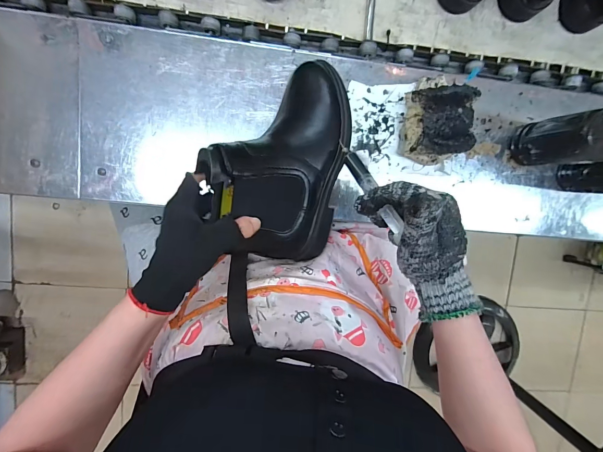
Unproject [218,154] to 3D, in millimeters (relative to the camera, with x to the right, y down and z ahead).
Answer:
(-79, -67, 289)

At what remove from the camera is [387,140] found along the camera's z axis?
452 mm

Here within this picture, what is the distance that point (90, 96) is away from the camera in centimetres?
40.1

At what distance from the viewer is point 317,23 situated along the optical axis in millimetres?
449

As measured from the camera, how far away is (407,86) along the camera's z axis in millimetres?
444

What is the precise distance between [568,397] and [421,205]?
67.56 inches

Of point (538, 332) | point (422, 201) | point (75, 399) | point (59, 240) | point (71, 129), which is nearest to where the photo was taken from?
point (422, 201)

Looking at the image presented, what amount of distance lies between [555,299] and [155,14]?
1.789 metres

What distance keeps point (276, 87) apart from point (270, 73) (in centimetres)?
2.0

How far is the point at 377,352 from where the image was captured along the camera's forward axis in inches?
13.37

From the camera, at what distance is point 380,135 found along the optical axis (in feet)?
1.475

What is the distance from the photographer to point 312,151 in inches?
14.12

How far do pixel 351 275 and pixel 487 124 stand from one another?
0.312m

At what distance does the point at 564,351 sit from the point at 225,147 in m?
1.785

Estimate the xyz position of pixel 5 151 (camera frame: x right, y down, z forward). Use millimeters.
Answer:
(-385, -97, 399)

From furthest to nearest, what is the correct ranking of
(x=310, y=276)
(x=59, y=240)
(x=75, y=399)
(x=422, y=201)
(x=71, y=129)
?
1. (x=59, y=240)
2. (x=71, y=129)
3. (x=310, y=276)
4. (x=75, y=399)
5. (x=422, y=201)

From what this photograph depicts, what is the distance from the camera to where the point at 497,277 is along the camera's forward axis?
1.321m

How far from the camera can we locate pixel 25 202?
1054 millimetres

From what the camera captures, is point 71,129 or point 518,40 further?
point 518,40

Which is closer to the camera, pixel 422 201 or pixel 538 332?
pixel 422 201

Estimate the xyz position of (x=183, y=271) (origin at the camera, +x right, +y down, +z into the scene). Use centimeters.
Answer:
(-11.4, 4.4, 29.6)

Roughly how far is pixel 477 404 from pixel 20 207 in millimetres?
1384

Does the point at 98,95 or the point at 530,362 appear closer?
the point at 98,95
